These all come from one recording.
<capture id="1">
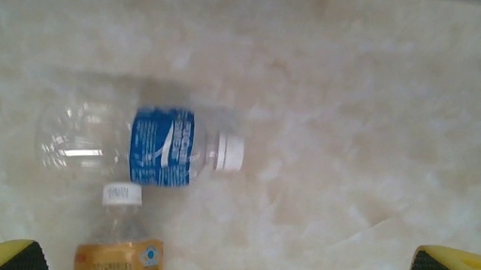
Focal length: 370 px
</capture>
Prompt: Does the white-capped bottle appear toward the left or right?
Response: Left.

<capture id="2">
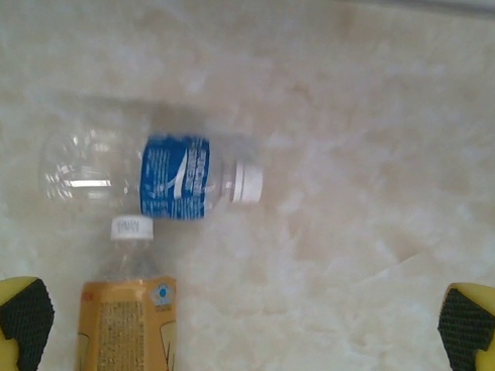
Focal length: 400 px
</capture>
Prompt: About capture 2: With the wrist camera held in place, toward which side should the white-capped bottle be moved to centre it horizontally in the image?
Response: Right.

